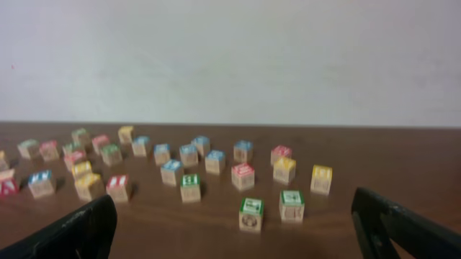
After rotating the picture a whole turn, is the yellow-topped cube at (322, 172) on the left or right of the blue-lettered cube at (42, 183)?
Right.
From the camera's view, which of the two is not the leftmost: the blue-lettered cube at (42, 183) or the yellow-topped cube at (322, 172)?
The yellow-topped cube.
